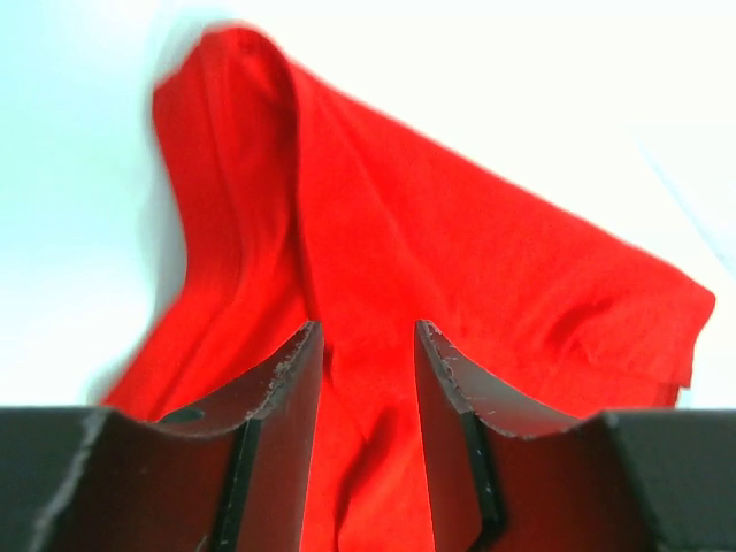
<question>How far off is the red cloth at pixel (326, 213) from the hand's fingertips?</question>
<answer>It's 6.9 cm.</answer>
